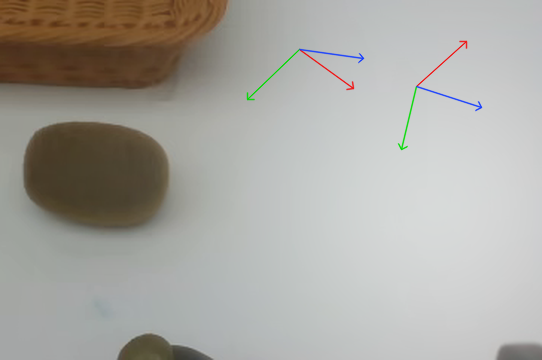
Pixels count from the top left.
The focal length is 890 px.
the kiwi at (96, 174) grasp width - 7.5 cm
